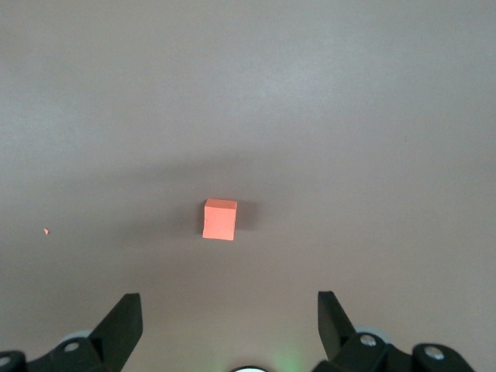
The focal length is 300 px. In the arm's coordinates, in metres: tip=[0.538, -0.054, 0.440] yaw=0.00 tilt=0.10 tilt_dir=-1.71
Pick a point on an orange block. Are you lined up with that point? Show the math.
Orange block: pixel (219, 224)
Going straight down, the gripper lands at: (245, 168)
Offset right in the picture: about -0.050 m
Offset up in the picture: about -0.099 m
Picture right, in the arm's axes = (cos(yaw), sin(yaw)) = (cos(0.00), sin(0.00)) = (1.000, 0.000)
Picture up, in the arm's axes = (-sin(yaw), cos(yaw)) = (0.000, 1.000)
Move = offset right * picture right + offset up * picture up = -0.050 * (1.000, 0.000) + (-0.099) * (0.000, 1.000) = (-0.050, -0.099) m
Target = tip + move = (0.538, -0.054) + (-0.050, -0.099) = (0.488, -0.153) m
Length of the move = sqrt((-0.050)^2 + (-0.099)^2) = 0.111 m
Lined up (within 0.02 m)? 0.111 >= 0.02, so no
